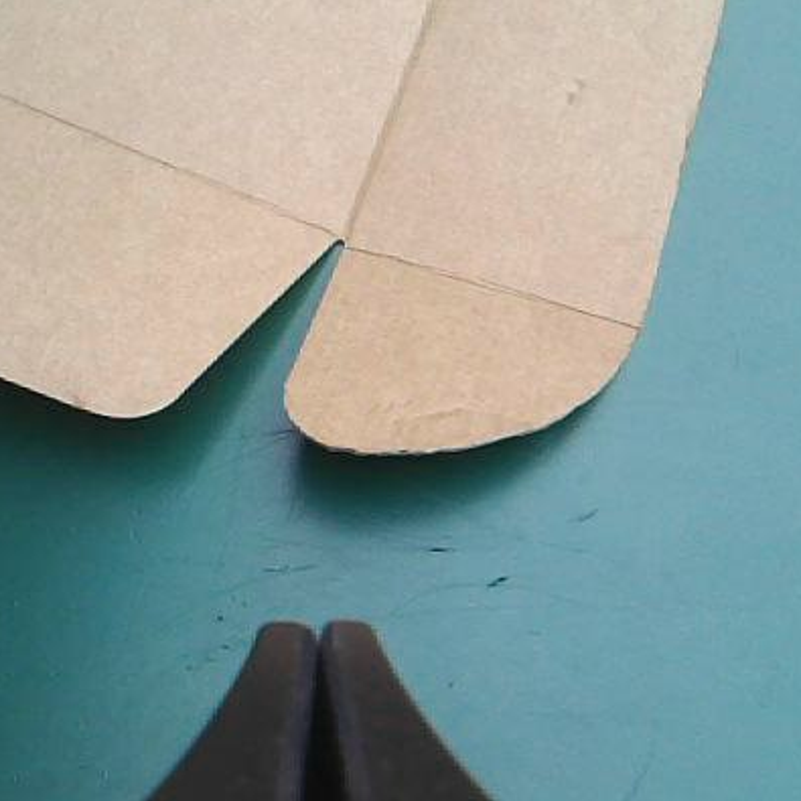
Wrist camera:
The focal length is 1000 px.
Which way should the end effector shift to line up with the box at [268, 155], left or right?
Left.
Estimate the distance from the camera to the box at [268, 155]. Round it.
33 centimeters.
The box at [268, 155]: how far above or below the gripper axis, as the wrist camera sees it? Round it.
Up: 4 centimeters.
